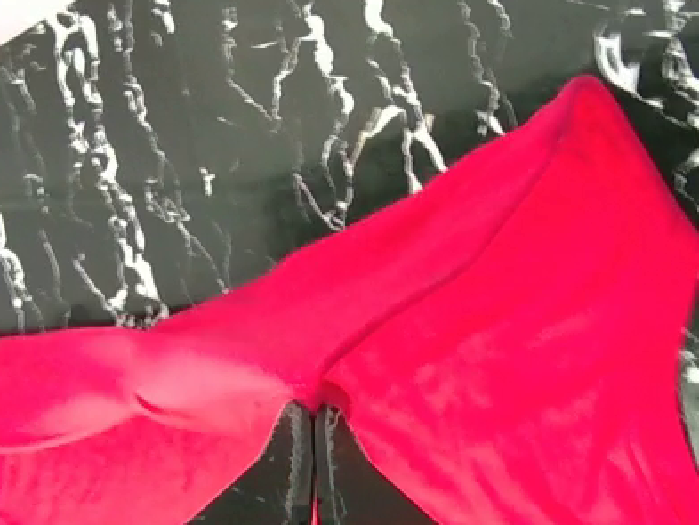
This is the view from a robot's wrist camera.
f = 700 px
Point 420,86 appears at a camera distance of 0.338 metres.
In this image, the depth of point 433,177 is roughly 0.340 metres.
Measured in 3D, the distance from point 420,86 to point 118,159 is 0.210 metres.
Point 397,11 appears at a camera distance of 0.339 metres.
